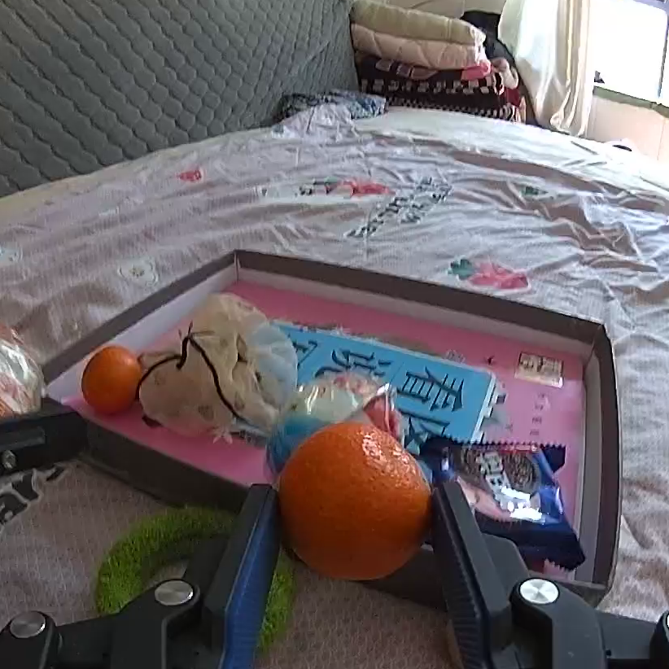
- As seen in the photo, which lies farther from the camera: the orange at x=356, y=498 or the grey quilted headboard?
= grey quilted headboard
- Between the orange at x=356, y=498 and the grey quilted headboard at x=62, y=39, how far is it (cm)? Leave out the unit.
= 96.3
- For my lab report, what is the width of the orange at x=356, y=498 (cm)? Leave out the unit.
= 3.6
